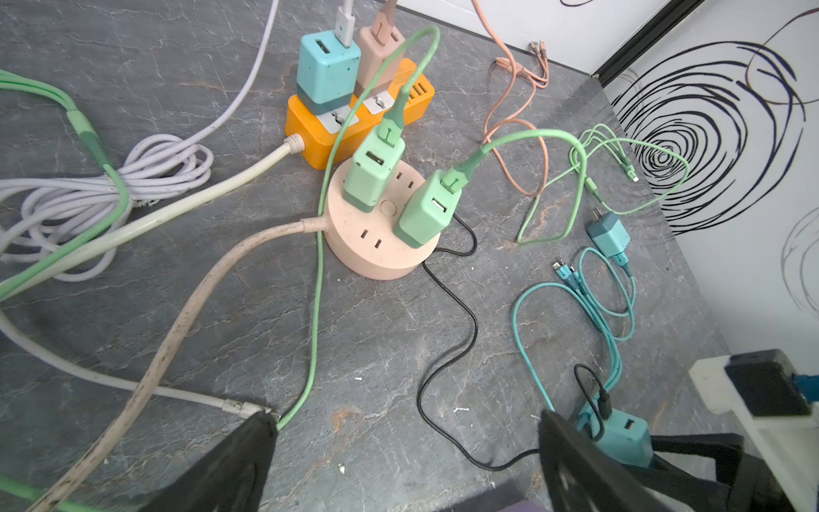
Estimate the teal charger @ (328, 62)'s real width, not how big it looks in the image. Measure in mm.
About 43mm.
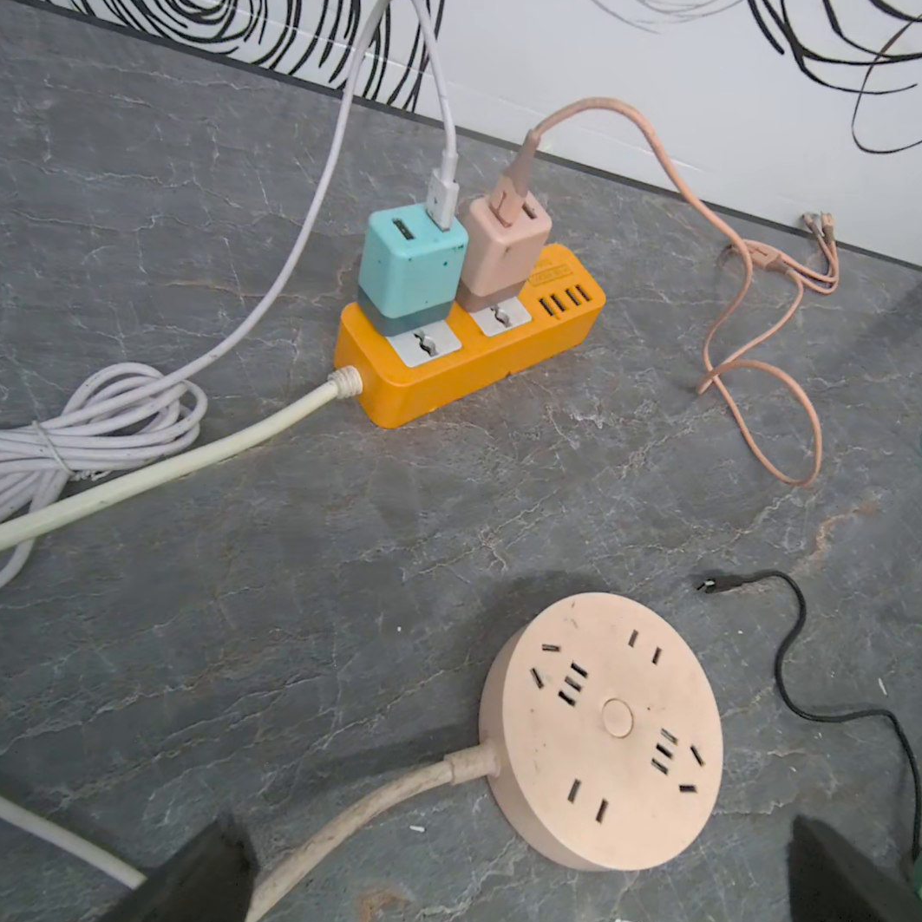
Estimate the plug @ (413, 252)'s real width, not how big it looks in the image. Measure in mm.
About 42mm.
